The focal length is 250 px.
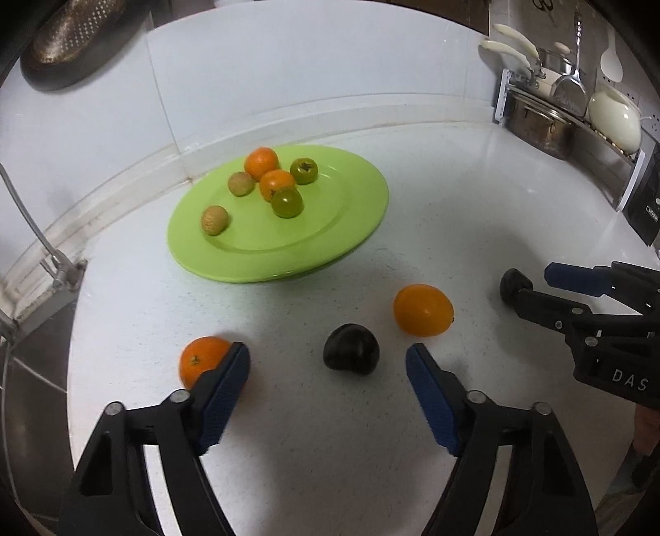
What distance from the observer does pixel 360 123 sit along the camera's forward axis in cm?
36.5

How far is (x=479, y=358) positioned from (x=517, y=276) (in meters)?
0.07

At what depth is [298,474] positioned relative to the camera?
10.5 cm

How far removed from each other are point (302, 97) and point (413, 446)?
422 mm

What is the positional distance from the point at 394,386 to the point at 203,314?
141mm

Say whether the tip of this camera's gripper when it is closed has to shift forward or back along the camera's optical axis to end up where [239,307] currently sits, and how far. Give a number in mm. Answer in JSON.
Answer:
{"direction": "forward", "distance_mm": 43}

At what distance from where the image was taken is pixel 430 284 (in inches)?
6.88

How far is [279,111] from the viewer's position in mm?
311

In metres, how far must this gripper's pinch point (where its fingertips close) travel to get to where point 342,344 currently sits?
0.009

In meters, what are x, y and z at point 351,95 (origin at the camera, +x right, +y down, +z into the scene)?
(0.040, -0.300, 0.333)

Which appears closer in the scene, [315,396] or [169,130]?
[315,396]

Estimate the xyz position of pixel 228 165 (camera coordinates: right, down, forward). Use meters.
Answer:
(-0.122, -0.142, 0.276)

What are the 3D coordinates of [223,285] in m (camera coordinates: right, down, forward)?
(-0.081, 0.005, 0.187)

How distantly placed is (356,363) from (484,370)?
0.09 metres

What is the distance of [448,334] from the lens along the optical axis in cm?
15.0

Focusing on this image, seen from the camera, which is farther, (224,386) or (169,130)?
(169,130)

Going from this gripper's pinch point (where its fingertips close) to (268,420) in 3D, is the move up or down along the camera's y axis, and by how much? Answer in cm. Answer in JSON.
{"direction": "down", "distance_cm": 4.5}

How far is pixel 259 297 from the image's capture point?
178mm

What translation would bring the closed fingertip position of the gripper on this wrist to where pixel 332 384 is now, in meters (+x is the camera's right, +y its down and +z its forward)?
(0.003, 0.025, 0.006)

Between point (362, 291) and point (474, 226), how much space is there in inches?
5.39

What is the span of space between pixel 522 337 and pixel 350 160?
241mm

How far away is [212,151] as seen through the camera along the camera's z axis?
0.30 m

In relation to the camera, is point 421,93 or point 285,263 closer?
point 285,263

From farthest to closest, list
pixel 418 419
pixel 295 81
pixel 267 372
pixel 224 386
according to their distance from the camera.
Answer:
pixel 295 81, pixel 267 372, pixel 418 419, pixel 224 386

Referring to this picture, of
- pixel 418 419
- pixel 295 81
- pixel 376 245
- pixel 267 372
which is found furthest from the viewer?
pixel 295 81

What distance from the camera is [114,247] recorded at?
0.786ft

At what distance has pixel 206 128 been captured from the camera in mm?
281
